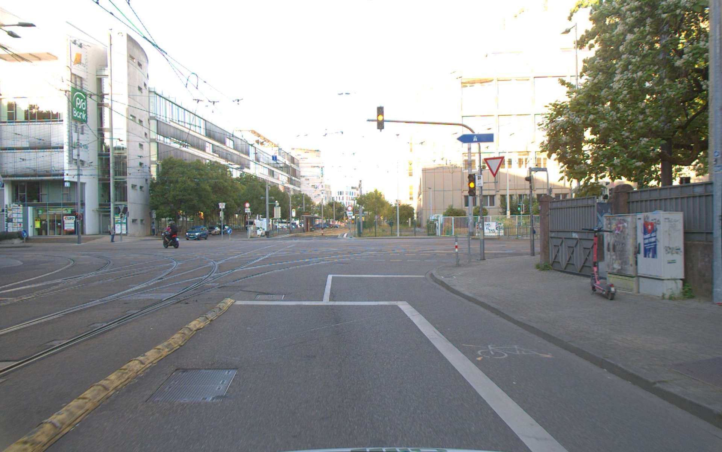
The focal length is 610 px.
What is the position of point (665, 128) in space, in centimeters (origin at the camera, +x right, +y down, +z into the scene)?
(1074, -322, 2187)

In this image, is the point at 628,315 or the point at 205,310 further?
the point at 205,310

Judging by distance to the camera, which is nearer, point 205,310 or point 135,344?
point 135,344

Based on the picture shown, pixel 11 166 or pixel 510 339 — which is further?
pixel 11 166

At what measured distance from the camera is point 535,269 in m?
17.3

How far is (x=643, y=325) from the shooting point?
8534mm

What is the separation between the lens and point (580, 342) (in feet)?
25.0

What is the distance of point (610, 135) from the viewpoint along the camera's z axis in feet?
62.9

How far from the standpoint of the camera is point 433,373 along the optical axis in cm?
637

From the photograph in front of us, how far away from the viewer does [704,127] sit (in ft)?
80.7

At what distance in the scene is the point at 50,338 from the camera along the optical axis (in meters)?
8.43

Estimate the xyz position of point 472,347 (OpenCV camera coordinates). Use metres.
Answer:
(1.35, 1.53, 7.81)

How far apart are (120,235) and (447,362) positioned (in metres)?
78.4

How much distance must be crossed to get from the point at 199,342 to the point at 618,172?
18455mm

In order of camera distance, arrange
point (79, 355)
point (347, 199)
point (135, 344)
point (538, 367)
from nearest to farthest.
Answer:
point (538, 367) → point (79, 355) → point (135, 344) → point (347, 199)

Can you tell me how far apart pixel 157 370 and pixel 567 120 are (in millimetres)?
15706

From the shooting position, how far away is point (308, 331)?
894 centimetres

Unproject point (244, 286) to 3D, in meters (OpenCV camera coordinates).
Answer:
(-3.12, 1.54, 15.43)

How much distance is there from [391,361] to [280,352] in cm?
142

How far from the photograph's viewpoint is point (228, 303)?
37.3 ft

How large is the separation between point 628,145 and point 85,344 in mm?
19128

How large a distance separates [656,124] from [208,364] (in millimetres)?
21975

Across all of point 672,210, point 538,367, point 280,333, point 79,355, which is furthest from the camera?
point 672,210
